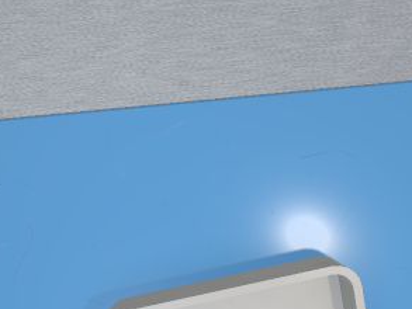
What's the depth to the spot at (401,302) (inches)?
about 16.5 inches

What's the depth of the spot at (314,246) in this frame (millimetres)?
about 397 millimetres

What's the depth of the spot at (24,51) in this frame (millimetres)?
about 931 millimetres

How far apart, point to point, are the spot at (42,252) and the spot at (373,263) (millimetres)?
about 285 millimetres

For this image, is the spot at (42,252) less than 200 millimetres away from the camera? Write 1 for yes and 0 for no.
0

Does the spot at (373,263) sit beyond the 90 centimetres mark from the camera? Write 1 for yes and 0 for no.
0

